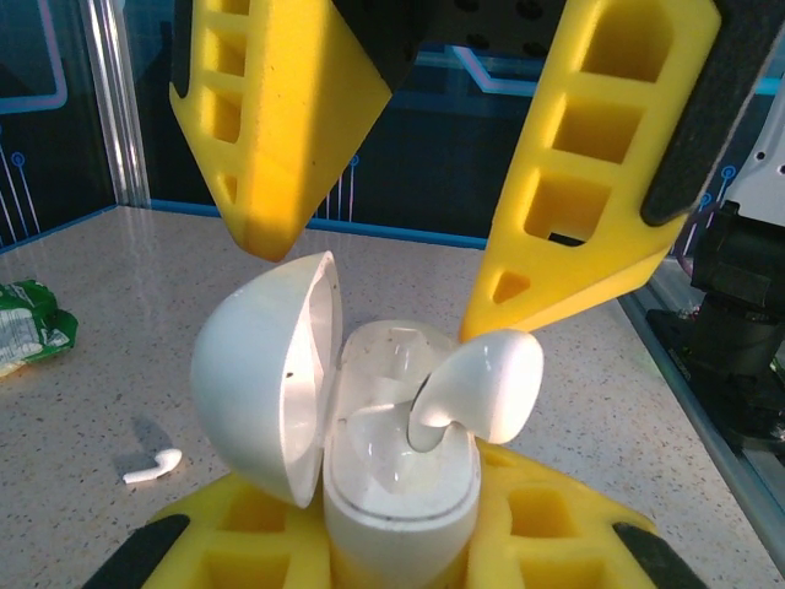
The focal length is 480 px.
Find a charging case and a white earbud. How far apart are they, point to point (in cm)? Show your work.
Charging case: at (292, 408), depth ≈ 6.2 cm
White earbud: at (483, 389), depth ≈ 5.9 cm
Difference in the image plane ≈ 2.4 cm
Depth difference = 6.2 - 5.9 = 0.3 cm
Distance = sqrt(difference in the image plane^2 + depth difference^2) = sqrt(2.4^2 + 0.3^2) = 2.4 cm
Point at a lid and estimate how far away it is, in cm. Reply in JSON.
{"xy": [265, 352], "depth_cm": 6.2}
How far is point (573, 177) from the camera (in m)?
0.068
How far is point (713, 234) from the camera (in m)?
0.369
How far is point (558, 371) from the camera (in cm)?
41.0
